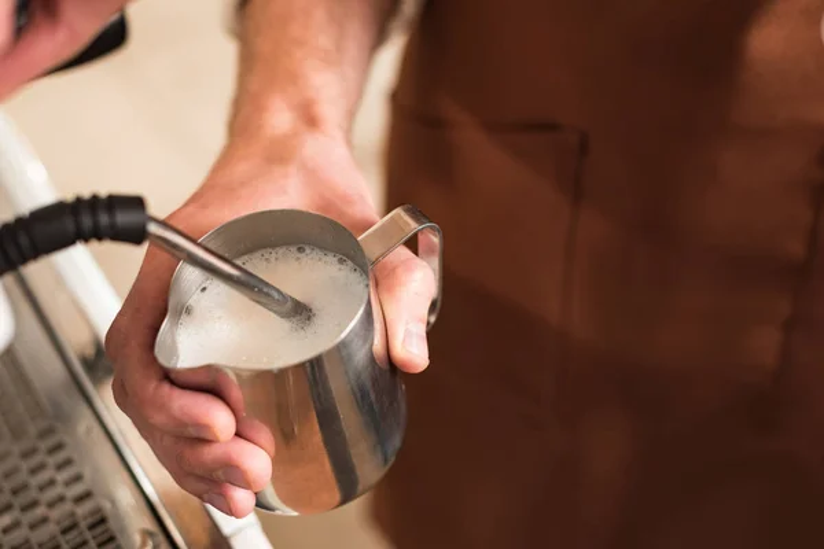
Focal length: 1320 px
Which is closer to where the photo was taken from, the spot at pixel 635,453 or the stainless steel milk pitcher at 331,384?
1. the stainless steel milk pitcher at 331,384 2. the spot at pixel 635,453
1
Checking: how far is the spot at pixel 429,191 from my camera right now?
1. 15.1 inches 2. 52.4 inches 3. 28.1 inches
3
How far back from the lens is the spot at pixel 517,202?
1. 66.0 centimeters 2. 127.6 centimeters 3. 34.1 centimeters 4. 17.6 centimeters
1
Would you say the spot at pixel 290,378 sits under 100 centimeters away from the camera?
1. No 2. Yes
2
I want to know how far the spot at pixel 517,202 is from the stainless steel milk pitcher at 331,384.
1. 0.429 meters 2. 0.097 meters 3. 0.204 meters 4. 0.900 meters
3
